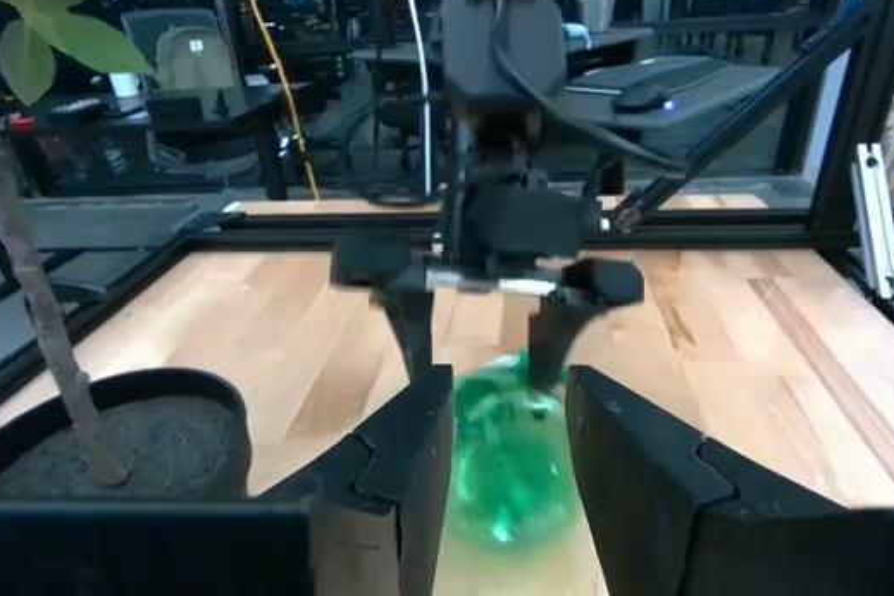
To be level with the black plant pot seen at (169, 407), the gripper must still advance 151 millimeters.
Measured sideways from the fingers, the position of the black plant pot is 159 millimeters to the left.
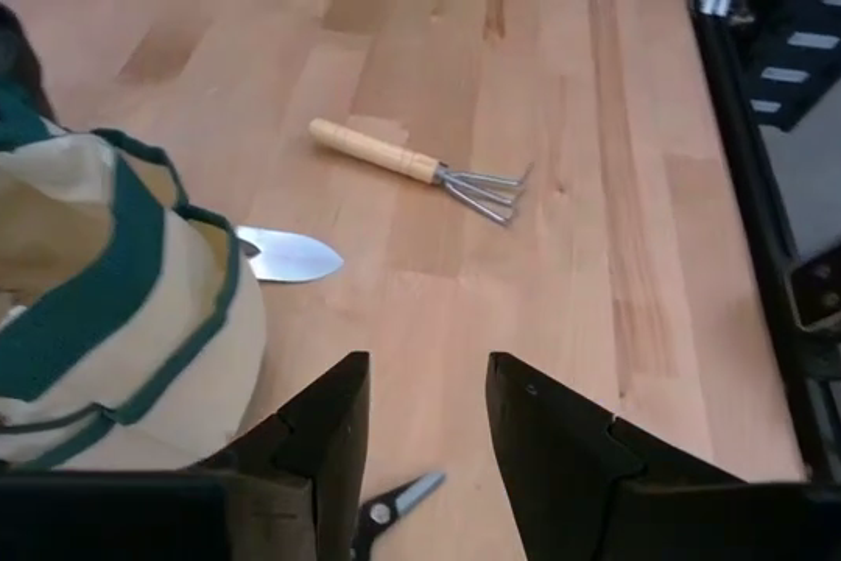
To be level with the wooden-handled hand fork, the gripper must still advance 255 millimeters.
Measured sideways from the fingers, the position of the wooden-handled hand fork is 54 millimeters to the right.
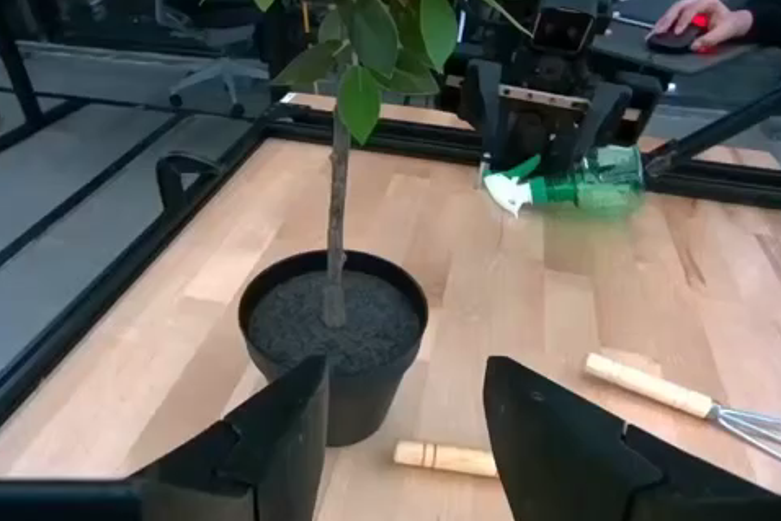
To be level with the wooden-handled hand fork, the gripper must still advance 242 millimeters.
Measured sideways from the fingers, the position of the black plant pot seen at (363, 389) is 6 millimeters to the left.
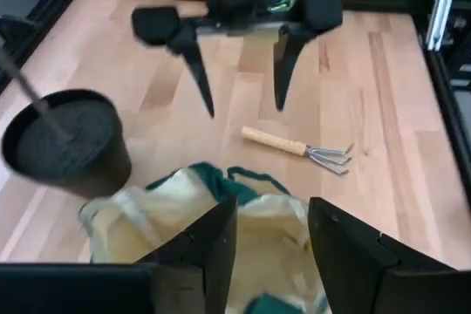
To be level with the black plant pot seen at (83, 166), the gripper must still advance 174 millimeters.
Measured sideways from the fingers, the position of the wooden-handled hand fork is 91 millimeters to the right.
